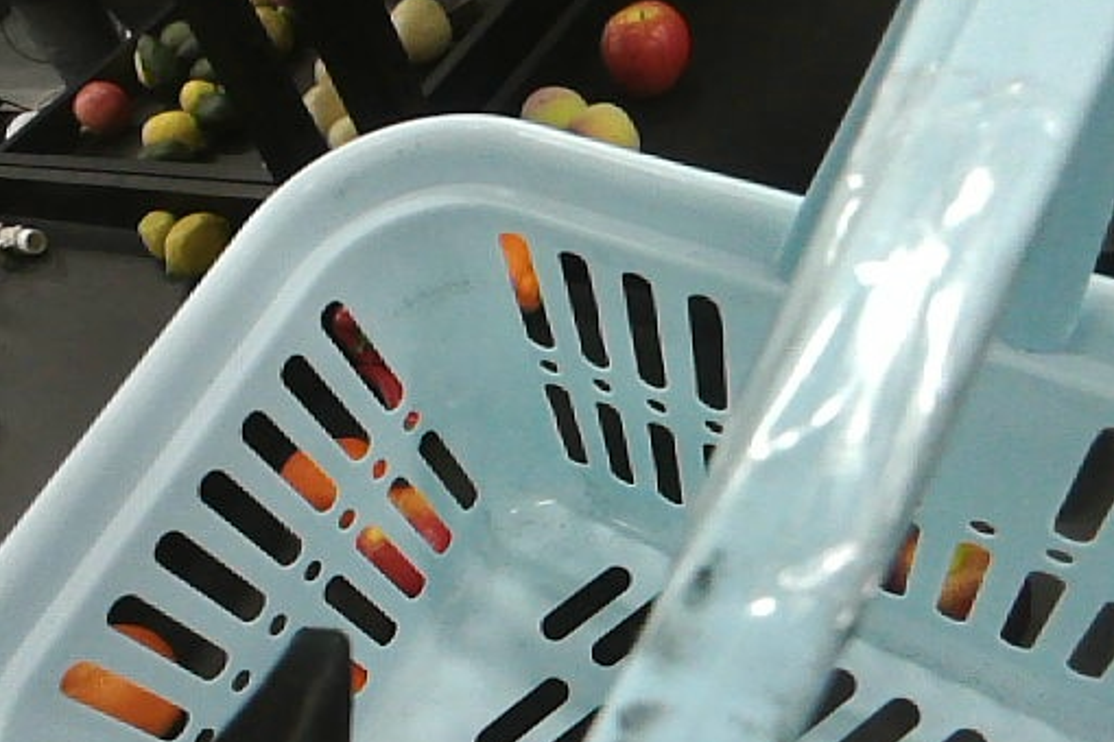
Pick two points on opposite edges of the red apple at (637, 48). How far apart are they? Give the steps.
Physical size ≈ 9.1 cm
Endpoints: (601, 48), (689, 48)
Apparent size = 689 − 601 = 88 px
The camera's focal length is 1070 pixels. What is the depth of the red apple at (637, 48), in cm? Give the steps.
Depth = focal length × physical size ÷ apparent size = 1070 × 9.1 ÷ 88 = 110.6 cm
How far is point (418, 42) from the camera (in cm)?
136.7
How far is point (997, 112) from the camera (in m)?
0.101
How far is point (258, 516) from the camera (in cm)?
30.1
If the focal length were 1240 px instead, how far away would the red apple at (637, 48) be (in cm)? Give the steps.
Depth = focal length × physical size ÷ apparent size = 1240 × 9.1 ÷ 88 = 128.2 cm
